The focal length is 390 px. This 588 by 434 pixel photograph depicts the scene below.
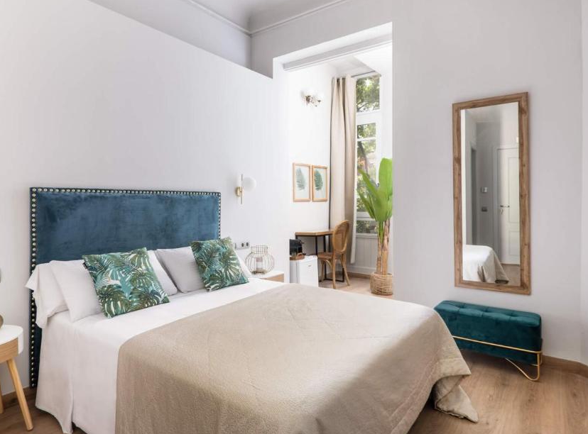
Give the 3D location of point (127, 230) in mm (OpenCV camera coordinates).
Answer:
(-1245, 100, 2939)

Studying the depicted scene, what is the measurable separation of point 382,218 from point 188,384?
4030 millimetres

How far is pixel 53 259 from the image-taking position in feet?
8.31

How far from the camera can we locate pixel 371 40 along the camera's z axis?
153 inches

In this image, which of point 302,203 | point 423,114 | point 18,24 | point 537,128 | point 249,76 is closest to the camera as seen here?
point 18,24

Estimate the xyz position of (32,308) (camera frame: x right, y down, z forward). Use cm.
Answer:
(-163, 57, 248)

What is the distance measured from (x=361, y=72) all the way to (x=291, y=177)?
2.14 m

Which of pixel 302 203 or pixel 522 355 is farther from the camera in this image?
pixel 302 203

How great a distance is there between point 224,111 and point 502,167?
2.51 meters

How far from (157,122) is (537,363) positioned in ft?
11.0

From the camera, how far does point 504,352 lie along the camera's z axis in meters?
2.77

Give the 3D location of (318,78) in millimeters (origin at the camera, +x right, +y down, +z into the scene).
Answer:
(380, -2137, 5895)

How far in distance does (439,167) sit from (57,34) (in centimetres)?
302

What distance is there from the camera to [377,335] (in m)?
1.89

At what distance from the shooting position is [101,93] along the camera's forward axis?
2815 millimetres

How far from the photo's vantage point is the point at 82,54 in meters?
2.70

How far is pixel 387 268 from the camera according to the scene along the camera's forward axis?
215 inches

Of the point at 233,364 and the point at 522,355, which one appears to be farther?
the point at 522,355

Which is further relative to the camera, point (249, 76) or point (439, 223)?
point (249, 76)

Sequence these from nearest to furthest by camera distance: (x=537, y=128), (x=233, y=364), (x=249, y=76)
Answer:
(x=233, y=364)
(x=537, y=128)
(x=249, y=76)

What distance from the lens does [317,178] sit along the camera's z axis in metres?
6.06

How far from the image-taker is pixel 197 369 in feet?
5.08

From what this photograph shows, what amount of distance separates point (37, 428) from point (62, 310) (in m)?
0.62
